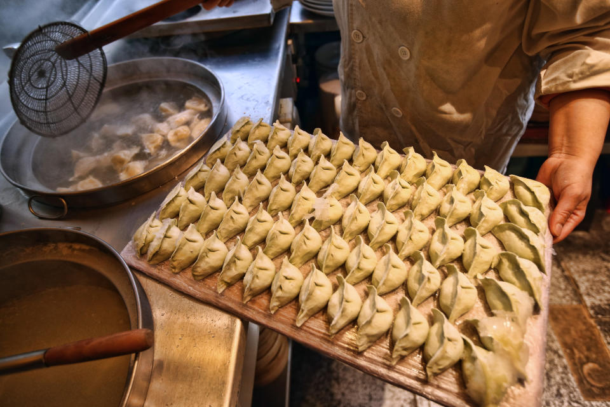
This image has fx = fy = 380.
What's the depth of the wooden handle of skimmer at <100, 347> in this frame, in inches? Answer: 15.5 in.
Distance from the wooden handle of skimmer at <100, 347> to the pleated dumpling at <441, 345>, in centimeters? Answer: 39.0 cm.
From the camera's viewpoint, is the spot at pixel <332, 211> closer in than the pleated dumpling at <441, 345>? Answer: No.
